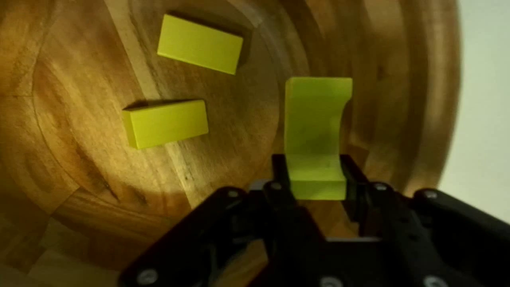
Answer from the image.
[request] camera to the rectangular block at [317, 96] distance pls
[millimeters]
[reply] roughly 164 mm
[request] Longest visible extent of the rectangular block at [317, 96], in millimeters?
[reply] roughly 67 mm
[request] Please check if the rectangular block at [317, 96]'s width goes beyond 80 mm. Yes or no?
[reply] no
